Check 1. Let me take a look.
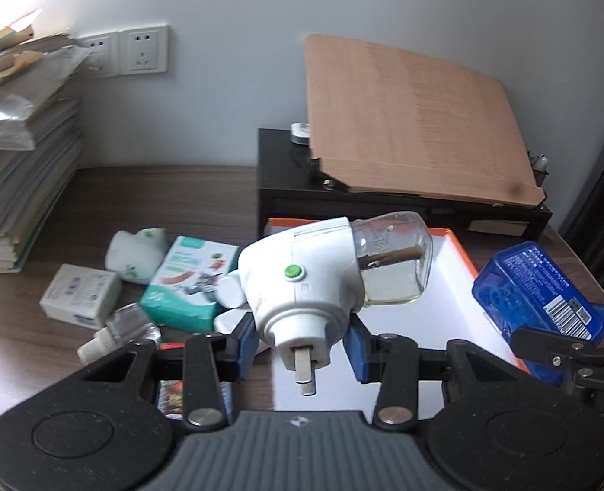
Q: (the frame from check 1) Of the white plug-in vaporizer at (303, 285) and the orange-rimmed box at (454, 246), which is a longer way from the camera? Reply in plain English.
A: Looking at the white plug-in vaporizer at (303, 285) and the orange-rimmed box at (454, 246), the one further back is the orange-rimmed box.
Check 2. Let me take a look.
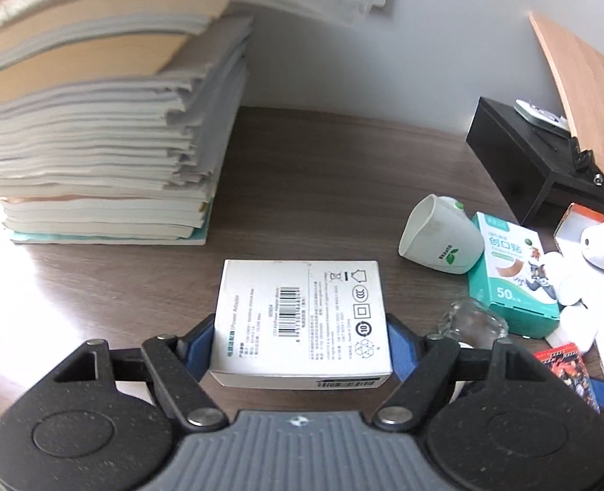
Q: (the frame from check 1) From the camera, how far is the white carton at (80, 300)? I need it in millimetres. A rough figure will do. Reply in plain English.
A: The distance from the camera to the white carton at (80, 300) is 254mm.
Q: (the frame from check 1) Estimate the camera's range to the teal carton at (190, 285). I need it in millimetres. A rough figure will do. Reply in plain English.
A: The teal carton at (190, 285) sits 287mm from the camera.
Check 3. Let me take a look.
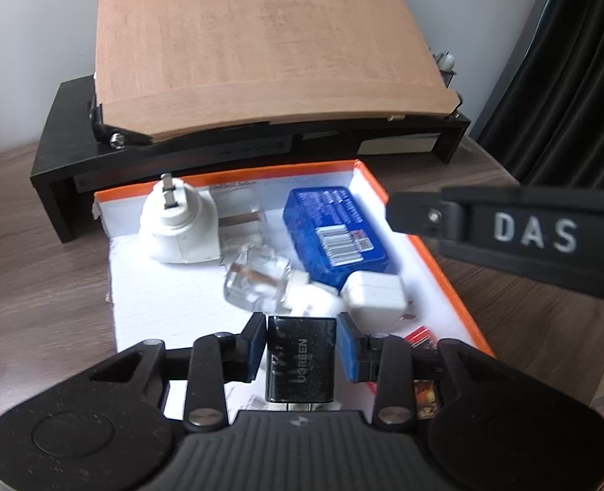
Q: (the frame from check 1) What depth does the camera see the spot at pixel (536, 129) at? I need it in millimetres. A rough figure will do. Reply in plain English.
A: The distance between the lens and the spot at pixel (536, 129) is 556mm.
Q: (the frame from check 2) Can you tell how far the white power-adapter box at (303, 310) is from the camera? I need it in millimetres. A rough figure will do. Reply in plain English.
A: From where the picture was taken, the white power-adapter box at (303, 310) is about 138mm away.
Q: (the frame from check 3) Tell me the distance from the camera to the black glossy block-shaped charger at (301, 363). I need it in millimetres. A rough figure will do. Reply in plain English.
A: The photo places the black glossy block-shaped charger at (301, 363) at a depth of 134mm.
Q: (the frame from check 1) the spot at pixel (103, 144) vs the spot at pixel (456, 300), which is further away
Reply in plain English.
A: Of the spot at pixel (103, 144) and the spot at pixel (456, 300), the one with the larger depth is the spot at pixel (103, 144).
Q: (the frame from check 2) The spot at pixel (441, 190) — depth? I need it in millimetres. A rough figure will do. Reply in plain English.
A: The spot at pixel (441, 190) appears at a camera distance of 320mm.
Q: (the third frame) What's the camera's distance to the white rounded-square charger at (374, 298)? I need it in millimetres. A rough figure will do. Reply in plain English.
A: The white rounded-square charger at (374, 298) appears at a camera distance of 200mm.
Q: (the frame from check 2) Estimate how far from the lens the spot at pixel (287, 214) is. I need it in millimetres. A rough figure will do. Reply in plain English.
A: The z-distance from the camera to the spot at pixel (287, 214) is 269mm.
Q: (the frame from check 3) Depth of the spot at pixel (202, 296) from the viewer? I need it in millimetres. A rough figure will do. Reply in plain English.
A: The spot at pixel (202, 296) appears at a camera distance of 221mm.
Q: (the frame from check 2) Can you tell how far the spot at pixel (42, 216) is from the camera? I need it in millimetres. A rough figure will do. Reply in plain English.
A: The spot at pixel (42, 216) lies at roughly 204mm from the camera.
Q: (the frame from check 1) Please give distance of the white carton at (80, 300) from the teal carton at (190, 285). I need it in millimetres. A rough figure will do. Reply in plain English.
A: The vector from the white carton at (80, 300) to the teal carton at (190, 285) has a length of 115mm.
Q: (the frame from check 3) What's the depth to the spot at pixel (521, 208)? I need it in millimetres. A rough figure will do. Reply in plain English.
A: By my estimate, the spot at pixel (521, 208) is 57mm from the camera.
